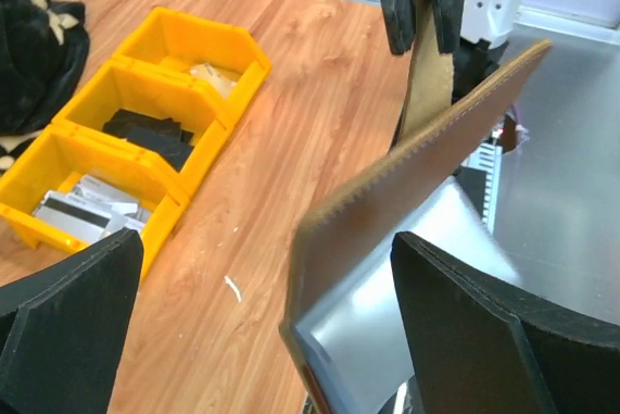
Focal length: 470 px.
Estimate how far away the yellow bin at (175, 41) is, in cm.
65.5
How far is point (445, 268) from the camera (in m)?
0.11
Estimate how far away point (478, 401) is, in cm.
8.7
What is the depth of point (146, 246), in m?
0.49
